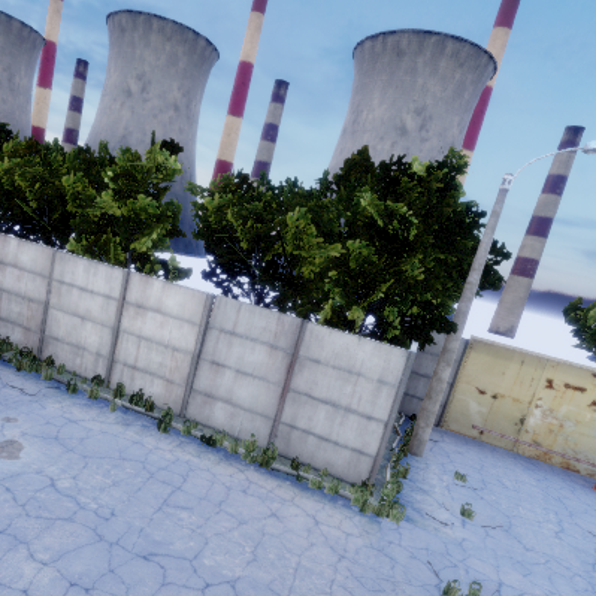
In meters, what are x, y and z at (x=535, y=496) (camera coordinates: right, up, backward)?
(7.12, -6.15, -15.27)

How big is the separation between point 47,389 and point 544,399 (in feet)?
57.8

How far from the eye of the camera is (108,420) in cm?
1181

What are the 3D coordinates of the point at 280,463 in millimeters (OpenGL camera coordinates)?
(-510, -4392, -12266)

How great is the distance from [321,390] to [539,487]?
8896 millimetres

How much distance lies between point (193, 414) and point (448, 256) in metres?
10.4

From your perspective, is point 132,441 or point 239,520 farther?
point 132,441

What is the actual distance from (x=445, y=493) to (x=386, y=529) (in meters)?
3.65

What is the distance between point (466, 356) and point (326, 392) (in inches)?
372

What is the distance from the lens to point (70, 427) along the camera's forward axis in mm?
10792

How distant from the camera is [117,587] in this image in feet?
20.9

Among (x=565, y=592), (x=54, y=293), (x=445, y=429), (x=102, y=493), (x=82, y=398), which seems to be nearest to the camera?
(x=102, y=493)

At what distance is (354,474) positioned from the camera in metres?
12.3

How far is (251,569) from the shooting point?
7.74 m

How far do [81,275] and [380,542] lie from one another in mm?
11062

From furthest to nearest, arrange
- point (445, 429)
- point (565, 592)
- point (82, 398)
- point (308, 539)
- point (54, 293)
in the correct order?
point (445, 429) → point (54, 293) → point (82, 398) → point (565, 592) → point (308, 539)

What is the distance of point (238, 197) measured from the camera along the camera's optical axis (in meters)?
16.4

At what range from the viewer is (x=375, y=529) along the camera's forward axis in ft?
34.0

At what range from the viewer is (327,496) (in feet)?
36.8

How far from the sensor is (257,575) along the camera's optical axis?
763 centimetres

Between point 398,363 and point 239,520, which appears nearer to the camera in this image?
point 239,520

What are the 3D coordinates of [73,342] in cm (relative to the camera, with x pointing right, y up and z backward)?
(-715, -144, -1428)

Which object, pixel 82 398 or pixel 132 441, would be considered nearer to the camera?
pixel 132 441
